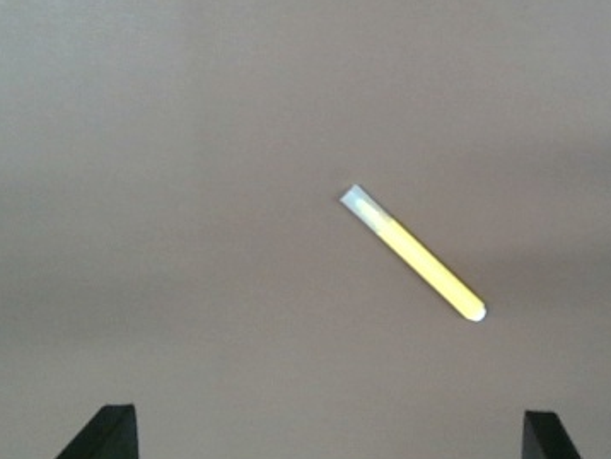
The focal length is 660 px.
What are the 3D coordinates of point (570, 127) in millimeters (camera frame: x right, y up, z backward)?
(183, 71, -436)

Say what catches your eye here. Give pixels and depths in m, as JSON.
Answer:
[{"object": "yellow pen", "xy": [413, 260], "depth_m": 0.464}]

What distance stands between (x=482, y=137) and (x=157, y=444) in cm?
33.4

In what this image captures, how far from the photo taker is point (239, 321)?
1.621 ft

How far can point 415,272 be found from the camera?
47.3 centimetres

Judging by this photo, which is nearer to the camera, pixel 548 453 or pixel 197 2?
pixel 548 453

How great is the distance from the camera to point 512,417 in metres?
0.499

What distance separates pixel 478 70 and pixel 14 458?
450mm

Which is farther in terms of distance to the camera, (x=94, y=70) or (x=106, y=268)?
(x=106, y=268)

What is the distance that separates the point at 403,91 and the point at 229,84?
4.62 inches

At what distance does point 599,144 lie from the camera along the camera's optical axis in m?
0.437

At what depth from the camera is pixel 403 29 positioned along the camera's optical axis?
1.403 feet

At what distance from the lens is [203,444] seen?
1.719 ft

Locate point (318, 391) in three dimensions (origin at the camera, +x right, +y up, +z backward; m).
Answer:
(0.011, -0.121, -0.505)

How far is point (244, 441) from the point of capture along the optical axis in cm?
52.1

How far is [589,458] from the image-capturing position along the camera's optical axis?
1.652ft

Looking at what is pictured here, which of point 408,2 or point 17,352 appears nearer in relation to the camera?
point 408,2

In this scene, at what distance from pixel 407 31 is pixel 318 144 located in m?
0.097
